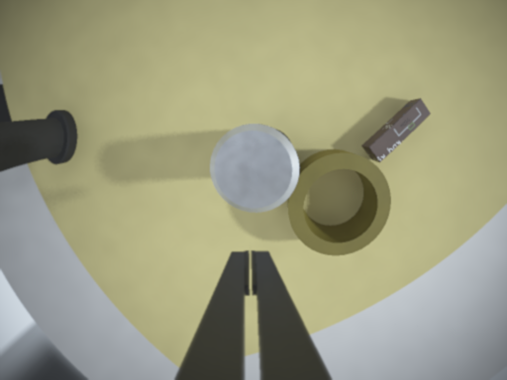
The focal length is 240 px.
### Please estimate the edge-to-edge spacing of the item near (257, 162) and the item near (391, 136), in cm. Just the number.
7.9

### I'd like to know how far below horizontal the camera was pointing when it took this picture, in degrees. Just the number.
74

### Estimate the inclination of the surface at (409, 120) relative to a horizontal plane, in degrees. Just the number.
0

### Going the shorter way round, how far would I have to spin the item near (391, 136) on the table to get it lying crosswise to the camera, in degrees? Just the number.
43

